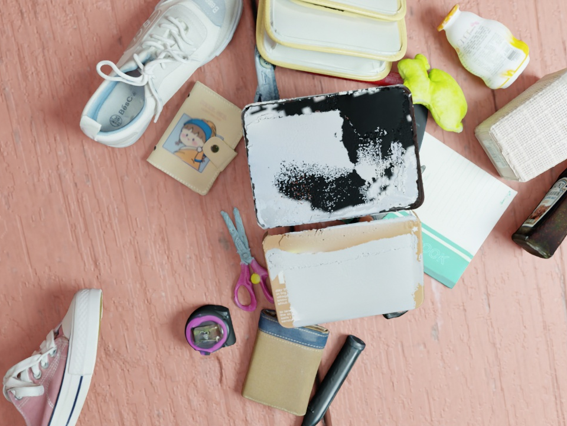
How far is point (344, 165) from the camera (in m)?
0.541
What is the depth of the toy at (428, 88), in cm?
64.0
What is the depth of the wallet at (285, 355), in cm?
67.7
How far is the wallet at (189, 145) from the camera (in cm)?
65.2
